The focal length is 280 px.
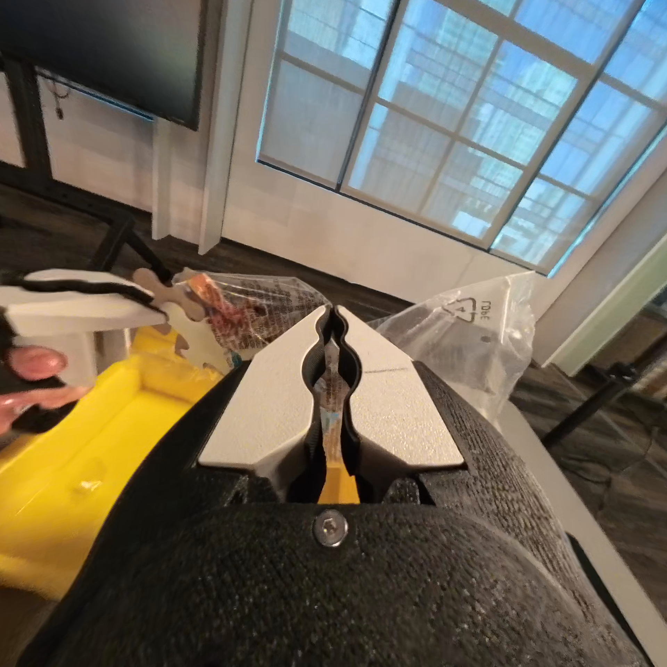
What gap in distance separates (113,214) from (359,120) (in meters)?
1.935

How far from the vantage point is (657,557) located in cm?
128.9

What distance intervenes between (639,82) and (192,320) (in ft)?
11.775

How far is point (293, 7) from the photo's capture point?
1.902 m

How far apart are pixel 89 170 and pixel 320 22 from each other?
6.924 ft

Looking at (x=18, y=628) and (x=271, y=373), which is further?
(x=18, y=628)

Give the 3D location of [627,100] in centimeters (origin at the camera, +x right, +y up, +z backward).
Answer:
(226.1, 178.9, -214.9)

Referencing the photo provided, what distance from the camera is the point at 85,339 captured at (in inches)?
6.05

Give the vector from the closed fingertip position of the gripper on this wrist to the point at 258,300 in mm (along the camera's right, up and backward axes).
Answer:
(-40, 4, 3)

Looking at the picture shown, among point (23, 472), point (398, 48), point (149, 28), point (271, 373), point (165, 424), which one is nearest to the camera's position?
point (271, 373)

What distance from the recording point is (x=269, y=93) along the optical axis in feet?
6.966

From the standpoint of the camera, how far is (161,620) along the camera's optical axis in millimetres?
40

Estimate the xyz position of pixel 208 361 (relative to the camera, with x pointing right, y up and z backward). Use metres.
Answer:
(-0.075, -0.017, -0.168)

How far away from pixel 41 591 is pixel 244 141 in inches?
106.35

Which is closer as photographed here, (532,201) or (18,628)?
(18,628)

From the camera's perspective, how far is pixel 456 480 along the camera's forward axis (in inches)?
2.41

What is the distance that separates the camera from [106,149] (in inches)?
87.51

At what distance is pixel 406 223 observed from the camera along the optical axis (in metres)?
2.537

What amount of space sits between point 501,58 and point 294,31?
4.937ft

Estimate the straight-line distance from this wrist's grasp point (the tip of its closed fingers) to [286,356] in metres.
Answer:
0.061

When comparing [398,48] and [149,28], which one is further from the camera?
[398,48]

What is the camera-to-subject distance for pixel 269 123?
2.213 m

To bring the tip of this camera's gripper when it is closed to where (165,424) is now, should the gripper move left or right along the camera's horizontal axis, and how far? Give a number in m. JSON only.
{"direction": "left", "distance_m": 0.188}

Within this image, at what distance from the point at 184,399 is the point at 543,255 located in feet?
11.137

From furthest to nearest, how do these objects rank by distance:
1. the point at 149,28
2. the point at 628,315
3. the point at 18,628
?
the point at 628,315, the point at 149,28, the point at 18,628

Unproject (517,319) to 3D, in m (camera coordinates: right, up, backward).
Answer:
(0.074, 0.006, -0.112)

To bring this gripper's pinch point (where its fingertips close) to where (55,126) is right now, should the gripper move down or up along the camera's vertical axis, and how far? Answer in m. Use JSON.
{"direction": "up", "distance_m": 1.574}
